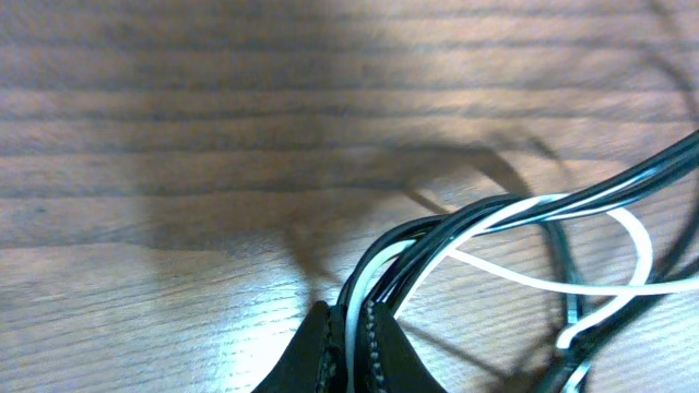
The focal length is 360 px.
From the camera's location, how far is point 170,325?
11.9 cm

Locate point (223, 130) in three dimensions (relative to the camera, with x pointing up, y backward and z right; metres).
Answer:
(0.022, -0.118, -0.043)

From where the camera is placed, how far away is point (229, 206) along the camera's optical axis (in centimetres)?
12.1

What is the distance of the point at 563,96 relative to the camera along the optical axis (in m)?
0.148

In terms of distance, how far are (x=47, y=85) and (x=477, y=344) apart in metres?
0.178

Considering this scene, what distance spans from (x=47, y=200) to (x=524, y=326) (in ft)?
0.600

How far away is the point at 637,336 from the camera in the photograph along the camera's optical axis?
0.170 m

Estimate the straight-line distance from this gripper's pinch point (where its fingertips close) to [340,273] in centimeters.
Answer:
3.7

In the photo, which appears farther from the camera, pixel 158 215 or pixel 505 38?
pixel 505 38

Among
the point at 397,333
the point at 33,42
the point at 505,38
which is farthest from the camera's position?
the point at 505,38

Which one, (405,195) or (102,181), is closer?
(102,181)

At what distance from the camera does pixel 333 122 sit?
4.98 inches

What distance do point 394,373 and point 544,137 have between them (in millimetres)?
127

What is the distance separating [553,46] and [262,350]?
166 millimetres

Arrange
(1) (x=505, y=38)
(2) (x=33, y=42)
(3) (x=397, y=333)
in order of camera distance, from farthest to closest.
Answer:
(1) (x=505, y=38) → (2) (x=33, y=42) → (3) (x=397, y=333)

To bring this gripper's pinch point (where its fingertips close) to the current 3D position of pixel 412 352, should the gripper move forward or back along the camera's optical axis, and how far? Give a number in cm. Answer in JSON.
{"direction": "back", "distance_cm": 2.8}

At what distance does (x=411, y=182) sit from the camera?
135 mm

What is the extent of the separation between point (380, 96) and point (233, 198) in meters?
0.064

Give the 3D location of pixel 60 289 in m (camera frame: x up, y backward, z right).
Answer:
(-0.029, -0.111, -0.092)

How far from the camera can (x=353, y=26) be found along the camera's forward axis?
0.125 meters

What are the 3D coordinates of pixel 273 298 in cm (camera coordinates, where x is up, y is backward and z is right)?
(-3.6, -12.7, -2.8)

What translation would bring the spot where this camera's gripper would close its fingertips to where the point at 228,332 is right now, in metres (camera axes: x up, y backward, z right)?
(-0.014, -0.029, -0.042)

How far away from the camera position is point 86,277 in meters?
0.112

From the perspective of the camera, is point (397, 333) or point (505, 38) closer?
point (397, 333)

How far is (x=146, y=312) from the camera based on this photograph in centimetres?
11.7

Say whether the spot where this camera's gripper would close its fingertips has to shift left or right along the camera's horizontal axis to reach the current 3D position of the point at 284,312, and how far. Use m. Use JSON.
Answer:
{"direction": "left", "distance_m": 0.024}

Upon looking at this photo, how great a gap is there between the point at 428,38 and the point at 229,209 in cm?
9.5
